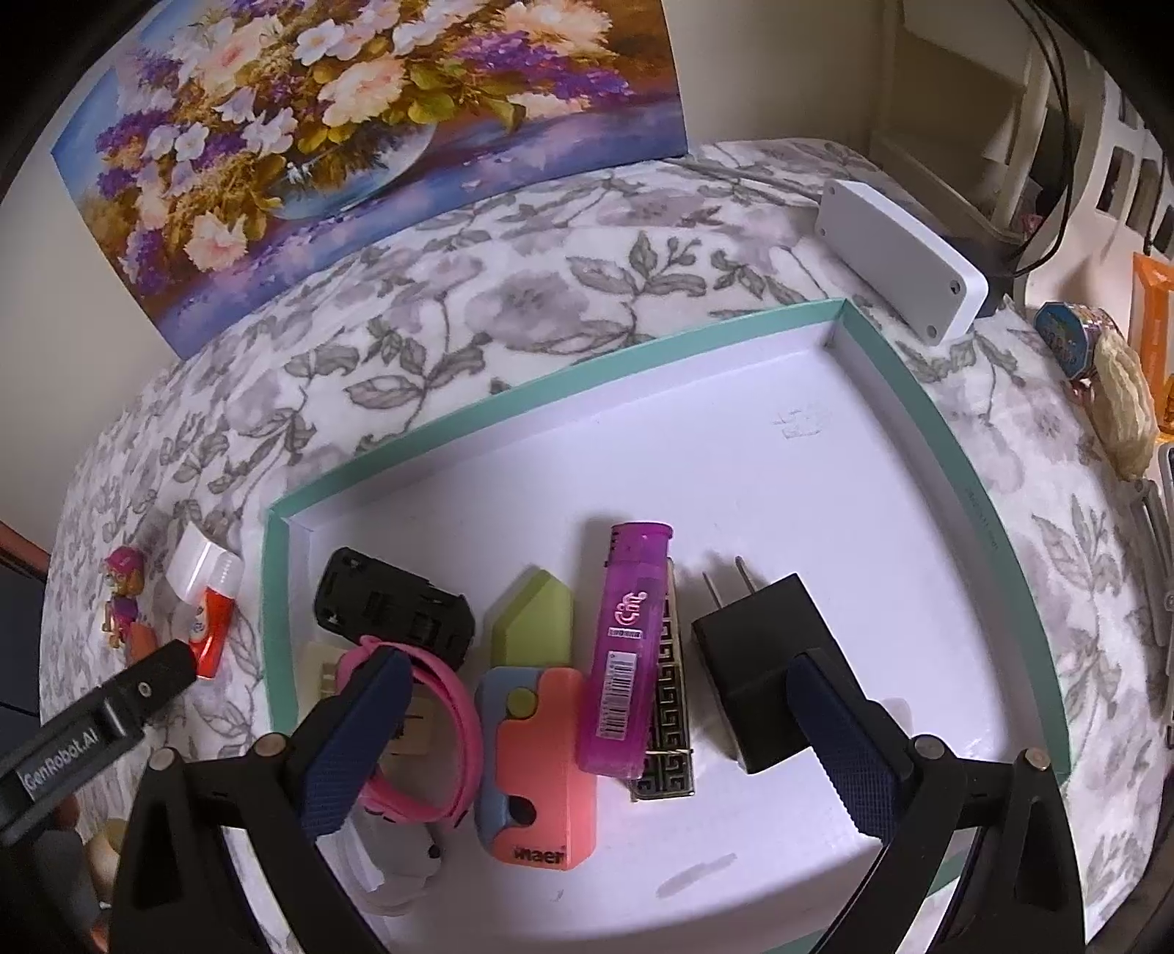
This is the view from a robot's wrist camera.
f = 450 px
Prompt: Would a robot be mistaken if it reported that the black toy car appears right of the black plug in the camera image?
Response: yes

Prompt: Which vertical edge of the frame is the closest one to the black toy car, right or left?
Response: left

Prompt: Which side of the black plug, left or right in the camera view, faces away from the pink-and-blue cutter?
Response: right

Prompt: Which is nearer to bumping into the bottom border of the picture: the pink-and-blue cutter or the black toy car?
Response: the pink-and-blue cutter

Prompt: Suppose the image is a map with north at the top. Is the black toy car north of the pink-and-blue cutter?
Response: yes

